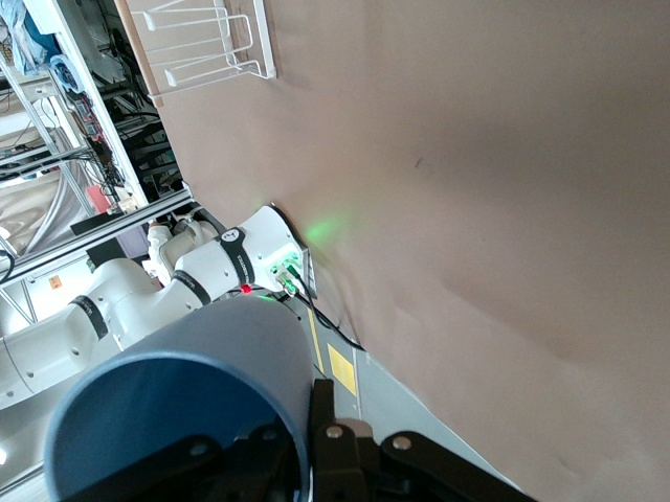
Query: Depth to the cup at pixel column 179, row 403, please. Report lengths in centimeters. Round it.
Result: 18 cm
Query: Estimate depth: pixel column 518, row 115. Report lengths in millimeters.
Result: 373 mm
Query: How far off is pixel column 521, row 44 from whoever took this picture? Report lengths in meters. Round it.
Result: 0.34 m
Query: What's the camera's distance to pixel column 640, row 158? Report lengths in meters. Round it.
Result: 0.31 m
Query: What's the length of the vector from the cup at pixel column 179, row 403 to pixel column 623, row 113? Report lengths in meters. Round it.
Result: 0.36 m
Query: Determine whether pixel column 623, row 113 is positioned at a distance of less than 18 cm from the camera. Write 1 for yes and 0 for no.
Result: 0
